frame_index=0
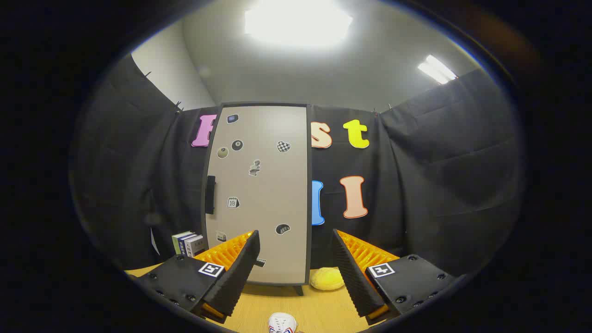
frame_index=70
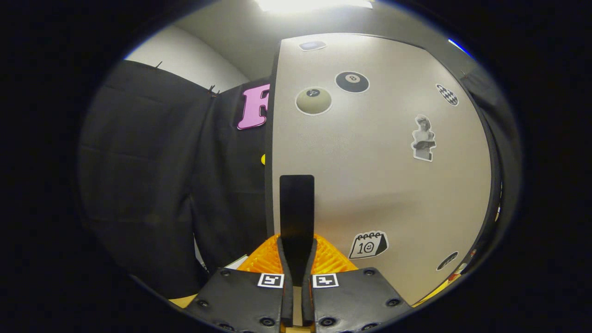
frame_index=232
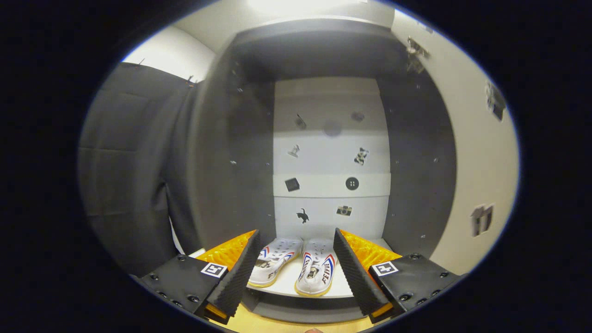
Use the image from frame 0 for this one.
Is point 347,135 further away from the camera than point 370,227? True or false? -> true
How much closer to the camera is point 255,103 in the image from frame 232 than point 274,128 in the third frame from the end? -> 19.7 centimeters
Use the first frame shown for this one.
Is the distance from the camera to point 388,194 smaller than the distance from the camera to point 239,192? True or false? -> false
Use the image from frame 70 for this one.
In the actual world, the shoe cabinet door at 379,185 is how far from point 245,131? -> 74.8 centimeters
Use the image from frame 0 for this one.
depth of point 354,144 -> 95.0 centimeters
